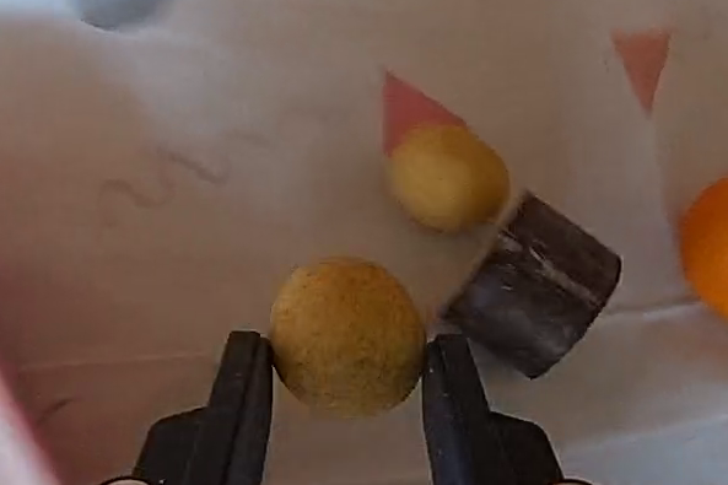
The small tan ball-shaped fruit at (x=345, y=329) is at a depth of 116 mm.
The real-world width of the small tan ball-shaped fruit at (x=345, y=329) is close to 25 mm.
